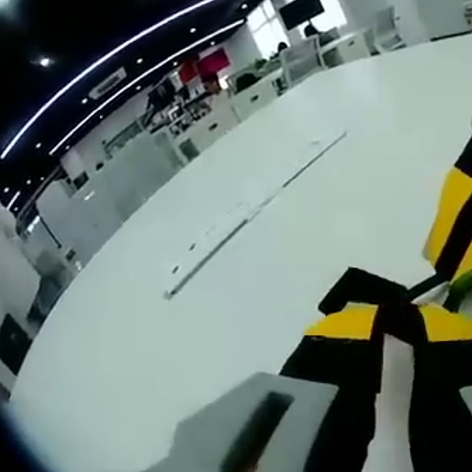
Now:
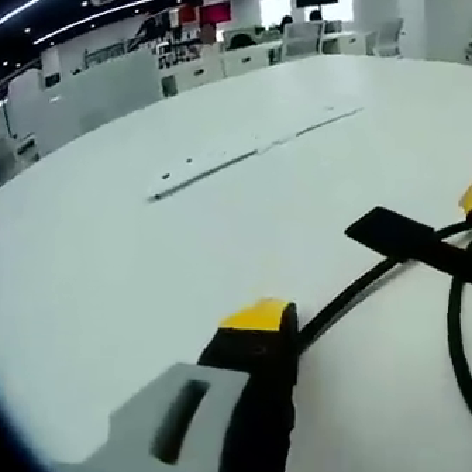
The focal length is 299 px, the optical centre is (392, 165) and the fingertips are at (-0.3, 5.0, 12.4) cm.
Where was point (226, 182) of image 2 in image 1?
[225, 261]
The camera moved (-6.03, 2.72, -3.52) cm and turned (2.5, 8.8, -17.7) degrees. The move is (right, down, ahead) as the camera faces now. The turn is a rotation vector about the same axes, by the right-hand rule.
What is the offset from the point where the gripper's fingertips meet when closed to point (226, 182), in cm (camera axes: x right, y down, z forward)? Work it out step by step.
Same point in image 1: (225, 261)
Lens distortion: too large to triangulate
Estimated depth ≈ 23.3 cm
Right of the camera ≈ -14.7 cm
Down from the camera ≈ 1.5 cm
Offset = (right, down, depth) − fingertips = (-14.7, 1.5, 23.3) − (-0.3, 5.0, 12.4) = (-14.4, -3.5, 10.9) cm
Between the fingers? no
